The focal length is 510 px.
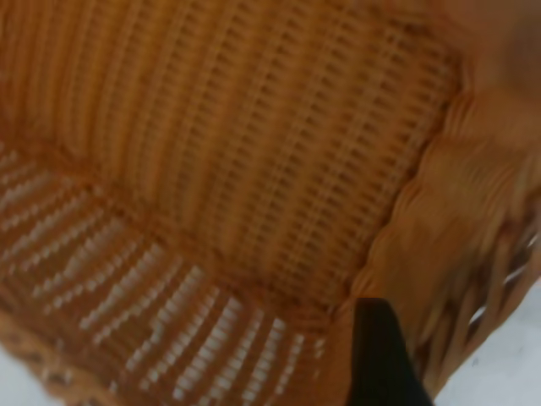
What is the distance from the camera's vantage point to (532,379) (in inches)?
8.08

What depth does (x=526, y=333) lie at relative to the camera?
20.3cm

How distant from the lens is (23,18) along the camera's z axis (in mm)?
259

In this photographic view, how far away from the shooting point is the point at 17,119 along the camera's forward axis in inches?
10.69

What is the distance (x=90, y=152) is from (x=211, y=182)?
0.070 meters

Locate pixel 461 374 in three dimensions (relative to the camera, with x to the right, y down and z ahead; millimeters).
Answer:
(81, 69, 216)

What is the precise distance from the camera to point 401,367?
9.4 cm

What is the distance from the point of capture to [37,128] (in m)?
0.272

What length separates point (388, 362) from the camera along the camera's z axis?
0.312ft

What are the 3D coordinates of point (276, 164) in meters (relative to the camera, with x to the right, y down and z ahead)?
(0.005, -0.019, 0.227)

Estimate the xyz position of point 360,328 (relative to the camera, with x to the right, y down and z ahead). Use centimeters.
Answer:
(2.0, 2.6, 10.9)

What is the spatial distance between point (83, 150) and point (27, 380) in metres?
0.154

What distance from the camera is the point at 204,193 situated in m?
0.242

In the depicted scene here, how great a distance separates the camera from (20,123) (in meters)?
0.272
